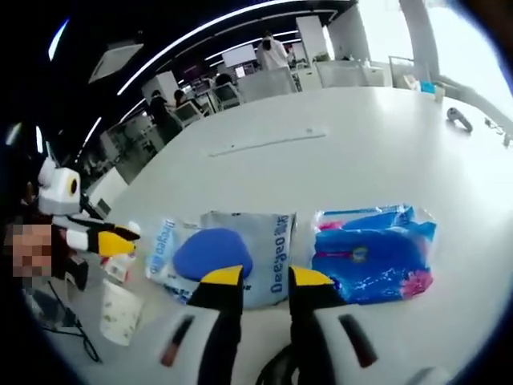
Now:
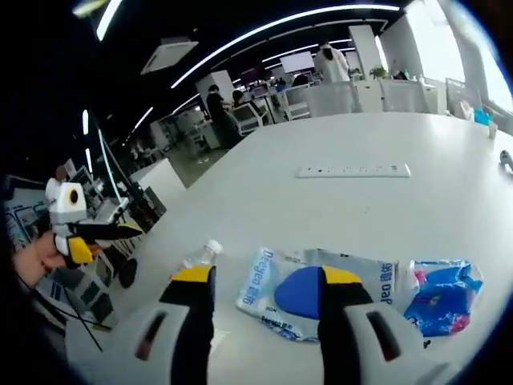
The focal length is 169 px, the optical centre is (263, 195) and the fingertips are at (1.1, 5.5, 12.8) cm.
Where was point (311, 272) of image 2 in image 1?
[204, 235]
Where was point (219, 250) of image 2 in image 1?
[136, 229]
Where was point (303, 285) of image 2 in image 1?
[198, 249]
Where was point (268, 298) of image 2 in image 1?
[169, 265]
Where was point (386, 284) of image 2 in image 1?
[280, 237]
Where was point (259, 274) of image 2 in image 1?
[162, 244]
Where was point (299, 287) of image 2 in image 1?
[194, 252]
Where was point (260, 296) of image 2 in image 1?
[164, 264]
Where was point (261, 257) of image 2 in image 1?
[163, 227]
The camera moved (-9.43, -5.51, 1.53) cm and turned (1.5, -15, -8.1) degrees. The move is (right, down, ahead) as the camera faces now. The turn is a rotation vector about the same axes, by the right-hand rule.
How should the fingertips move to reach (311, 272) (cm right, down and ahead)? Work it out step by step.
Same point in image 1: (204, 235)
Lens distortion: too large to triangulate
Depth ≈ 20.9 cm
Right of the camera ≈ 6.5 cm
Down from the camera ≈ 10.7 cm
Offset = (right, down, depth) - fingertips = (6.5, 10.7, 20.9) - (1.1, 5.5, 12.8) = (5.4, 5.2, 8.1) cm
Between the fingers? no
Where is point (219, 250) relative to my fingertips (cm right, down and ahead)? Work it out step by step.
Same point in image 1: (136, 229)
Lens distortion: large, but it has little effect on this depth
With the camera's turn undone = (136, 229) rotated by (-1.5, 15, 8.1) degrees = (191, 216)
Shift in y = 216 - 250 = -34 px
Pixels from centre = 216 - 195 = 21 px
Depth = (focal length × move down - pixels from centre × move ahead) / shift = (169 × (-5.51) - 21 × 1.53) / (-34) = (-931.19 - 32.13) / (-34) = -963.32 / (-34) = 28.3 cm
Right of the camera ≈ -7.9 cm
Down from the camera ≈ 10.0 cm
Offset = (right, down, depth) - fingertips = (-7.9, 10.0, 28.3) - (1.1, 5.5, 12.8) = (-9.0, 4.5, 15.5) cm
Between the fingers? no
